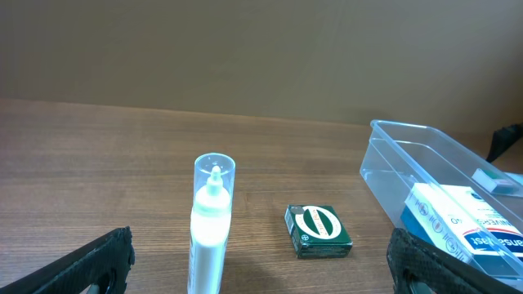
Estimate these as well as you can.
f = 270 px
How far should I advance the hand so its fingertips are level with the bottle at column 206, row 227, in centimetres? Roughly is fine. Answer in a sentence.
Counting only the direction the gripper points, the bottle at column 206, row 227 is ahead of the jaw tips by 7 centimetres.
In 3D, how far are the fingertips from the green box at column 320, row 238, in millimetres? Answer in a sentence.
The distance separating the green box at column 320, row 238 from the fingertips is 227 millimetres.
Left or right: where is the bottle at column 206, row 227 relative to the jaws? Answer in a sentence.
To bring the tool in line with the bottle at column 206, row 227, nudge it left.
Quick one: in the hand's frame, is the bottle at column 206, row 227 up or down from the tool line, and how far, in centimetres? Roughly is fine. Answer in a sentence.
For the arm to point straight at the bottle at column 206, row 227, its up/down shift in the end effector's frame is 6 centimetres down.
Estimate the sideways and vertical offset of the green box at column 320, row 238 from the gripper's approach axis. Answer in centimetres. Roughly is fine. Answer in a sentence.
In the tool frame, pointing the fingers straight at the green box at column 320, row 238 calls for a shift of 7 centimetres to the right and 15 centimetres down.
